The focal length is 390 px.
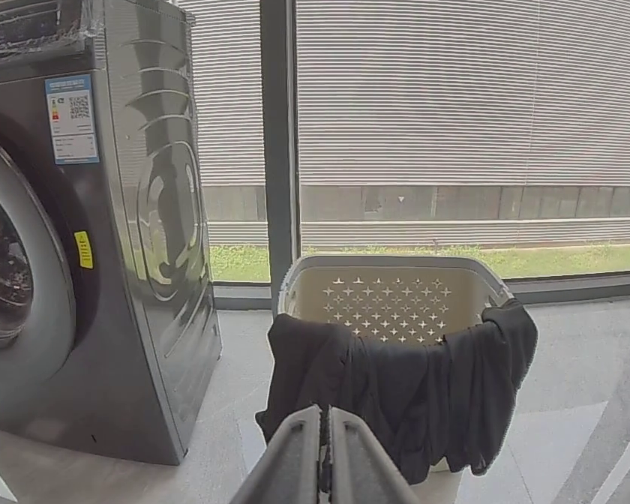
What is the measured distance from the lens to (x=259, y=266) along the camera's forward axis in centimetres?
122.6

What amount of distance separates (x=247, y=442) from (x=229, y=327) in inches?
16.52

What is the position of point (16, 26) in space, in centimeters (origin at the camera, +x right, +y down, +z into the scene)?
(-36.7, -26.5, 35.2)

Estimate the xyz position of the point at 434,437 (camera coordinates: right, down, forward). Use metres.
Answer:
(0.176, 0.279, 0.544)

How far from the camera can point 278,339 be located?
54.3 cm

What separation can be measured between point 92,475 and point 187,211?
561mm

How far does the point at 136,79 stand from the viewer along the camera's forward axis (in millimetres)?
489

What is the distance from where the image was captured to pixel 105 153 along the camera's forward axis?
1.415 feet

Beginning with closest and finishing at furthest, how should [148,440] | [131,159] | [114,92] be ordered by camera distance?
1. [114,92]
2. [131,159]
3. [148,440]

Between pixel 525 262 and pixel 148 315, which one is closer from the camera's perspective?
pixel 148 315

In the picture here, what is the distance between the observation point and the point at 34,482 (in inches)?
24.01

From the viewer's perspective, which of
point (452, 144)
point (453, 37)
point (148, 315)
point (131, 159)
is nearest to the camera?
point (131, 159)

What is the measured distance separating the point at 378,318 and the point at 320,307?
0.402 feet

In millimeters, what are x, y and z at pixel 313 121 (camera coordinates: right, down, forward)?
(-5, -362, 1046)

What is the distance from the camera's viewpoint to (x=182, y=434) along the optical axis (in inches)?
27.55

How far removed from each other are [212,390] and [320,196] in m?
0.607

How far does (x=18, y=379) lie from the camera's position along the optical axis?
55.7 cm

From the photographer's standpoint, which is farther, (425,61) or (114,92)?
(425,61)

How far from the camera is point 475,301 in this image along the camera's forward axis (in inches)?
28.73

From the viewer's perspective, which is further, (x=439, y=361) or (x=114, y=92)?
(x=439, y=361)

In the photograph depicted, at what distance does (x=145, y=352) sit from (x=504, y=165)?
3.481ft

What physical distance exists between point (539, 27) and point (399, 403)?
41.56 inches

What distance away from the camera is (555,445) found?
69.9 centimetres
